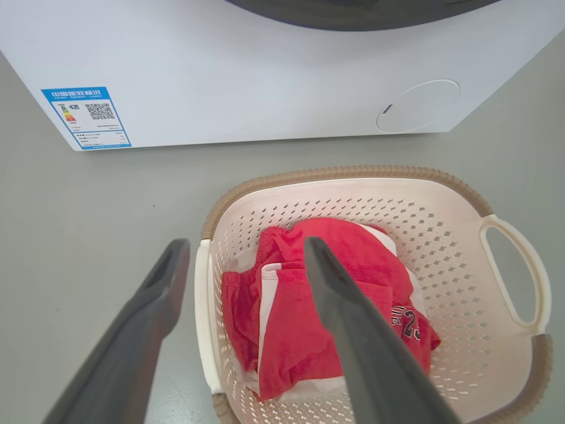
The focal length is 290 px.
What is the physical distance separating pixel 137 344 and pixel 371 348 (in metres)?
0.052

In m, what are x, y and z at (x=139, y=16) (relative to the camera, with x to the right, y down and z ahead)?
(-0.113, -0.157, 0.210)

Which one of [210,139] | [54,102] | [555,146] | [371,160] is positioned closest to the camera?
[54,102]

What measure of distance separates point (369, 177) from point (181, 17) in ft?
0.730

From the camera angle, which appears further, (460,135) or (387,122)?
(460,135)

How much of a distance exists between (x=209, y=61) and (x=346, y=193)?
0.623ft

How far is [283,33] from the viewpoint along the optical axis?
0.243 metres

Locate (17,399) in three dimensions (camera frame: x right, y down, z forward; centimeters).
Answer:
(-27.6, 19.8, 26.4)

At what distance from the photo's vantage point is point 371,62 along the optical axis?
28.8cm

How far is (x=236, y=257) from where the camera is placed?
1.085ft

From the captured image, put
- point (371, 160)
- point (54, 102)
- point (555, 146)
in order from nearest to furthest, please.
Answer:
point (54, 102) → point (371, 160) → point (555, 146)

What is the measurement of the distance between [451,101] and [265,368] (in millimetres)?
370

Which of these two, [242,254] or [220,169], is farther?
[220,169]

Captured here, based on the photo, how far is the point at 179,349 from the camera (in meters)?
0.317

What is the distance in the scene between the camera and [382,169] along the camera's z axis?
0.295 meters

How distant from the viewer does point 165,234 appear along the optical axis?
362mm

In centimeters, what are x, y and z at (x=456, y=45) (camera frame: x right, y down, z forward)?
(16.5, -15.8, 28.0)

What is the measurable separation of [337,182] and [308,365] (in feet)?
0.591

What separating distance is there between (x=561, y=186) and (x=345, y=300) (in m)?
0.642

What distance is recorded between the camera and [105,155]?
1.263ft

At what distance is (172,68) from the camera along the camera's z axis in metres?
0.261

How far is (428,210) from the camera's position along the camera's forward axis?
0.334 meters

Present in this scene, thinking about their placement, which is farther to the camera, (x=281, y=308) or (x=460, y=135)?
(x=460, y=135)
